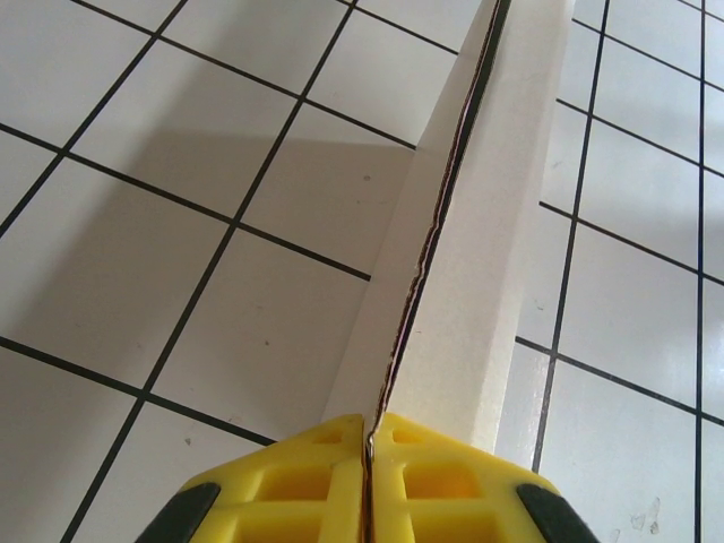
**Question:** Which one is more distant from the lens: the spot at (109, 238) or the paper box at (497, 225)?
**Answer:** The spot at (109, 238).

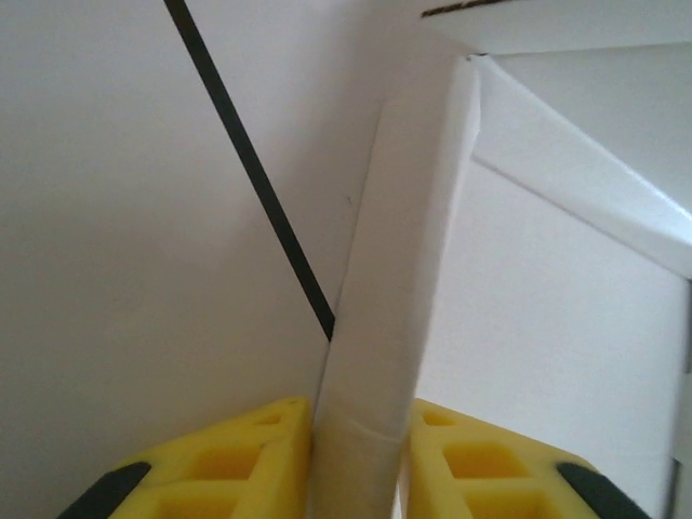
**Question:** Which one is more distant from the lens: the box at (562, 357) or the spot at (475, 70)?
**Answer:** The box at (562, 357).

